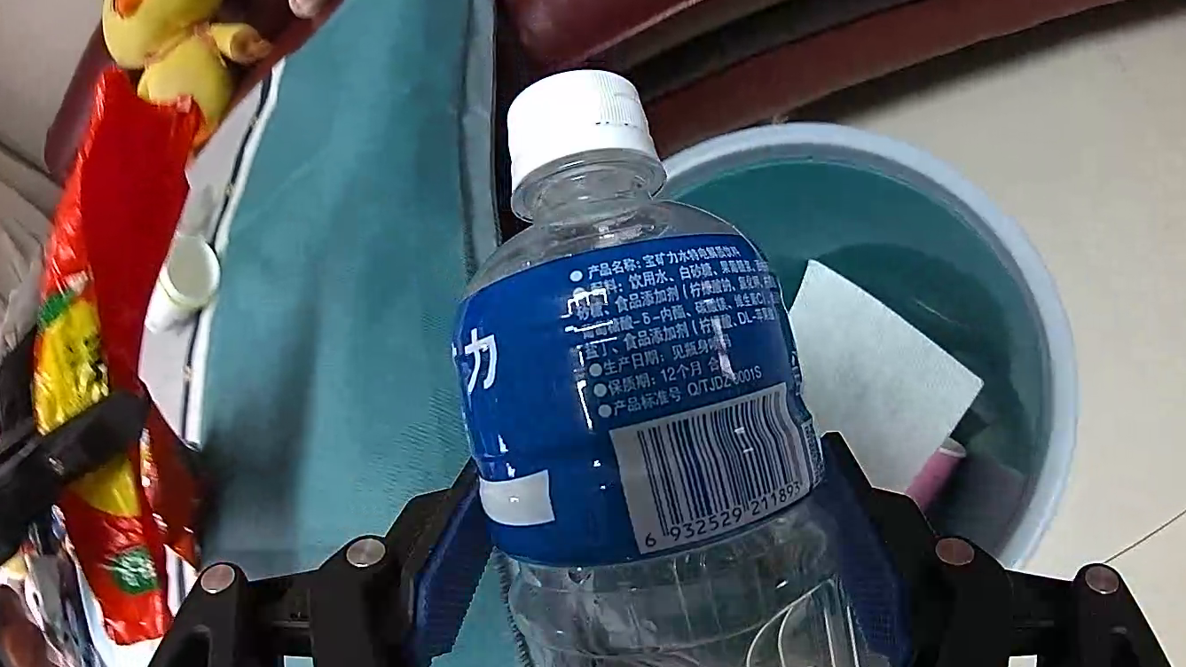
how wide the blue label is?
0.056 m
Does the teal round plastic bin or the blue label sit farther from the camera?
the teal round plastic bin
